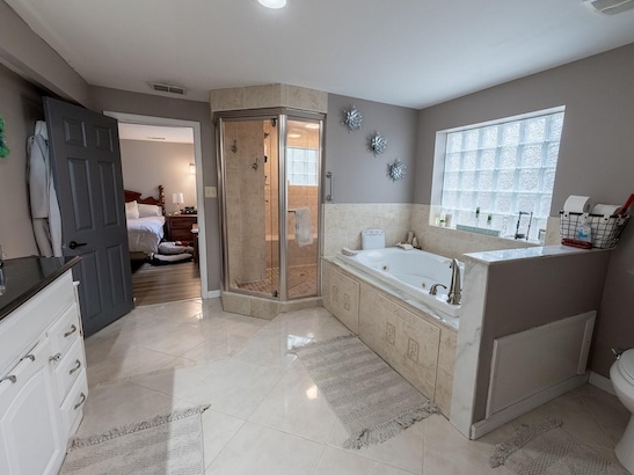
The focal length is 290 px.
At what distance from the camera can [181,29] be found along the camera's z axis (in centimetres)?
182

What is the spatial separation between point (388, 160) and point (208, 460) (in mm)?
3009

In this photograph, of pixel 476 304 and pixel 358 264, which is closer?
pixel 476 304

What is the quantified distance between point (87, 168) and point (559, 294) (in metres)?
3.68

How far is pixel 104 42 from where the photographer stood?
2035 mm

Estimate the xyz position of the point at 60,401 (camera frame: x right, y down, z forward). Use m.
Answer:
(-1.16, 0.75, 1.42)

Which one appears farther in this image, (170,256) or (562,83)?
(170,256)

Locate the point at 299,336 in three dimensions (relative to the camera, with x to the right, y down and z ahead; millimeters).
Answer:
(-136, 860, 2552)

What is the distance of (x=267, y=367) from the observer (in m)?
2.12

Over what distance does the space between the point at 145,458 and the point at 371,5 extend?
249 cm

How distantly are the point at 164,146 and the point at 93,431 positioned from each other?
6.27 meters

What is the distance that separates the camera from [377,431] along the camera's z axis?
1.54 meters

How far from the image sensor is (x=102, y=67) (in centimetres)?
248

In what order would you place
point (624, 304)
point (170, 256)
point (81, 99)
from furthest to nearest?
point (170, 256) → point (81, 99) → point (624, 304)

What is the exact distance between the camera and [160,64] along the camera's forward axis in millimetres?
2355

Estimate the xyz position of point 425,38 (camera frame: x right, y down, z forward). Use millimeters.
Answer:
(686, -1237, 1749)

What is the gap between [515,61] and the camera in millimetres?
1979

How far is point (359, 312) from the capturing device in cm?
249

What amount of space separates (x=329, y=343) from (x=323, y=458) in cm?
103

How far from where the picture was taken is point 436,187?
3233mm

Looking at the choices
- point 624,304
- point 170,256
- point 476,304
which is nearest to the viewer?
point 476,304

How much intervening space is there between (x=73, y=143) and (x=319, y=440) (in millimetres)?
2865

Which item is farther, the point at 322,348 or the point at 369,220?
the point at 369,220
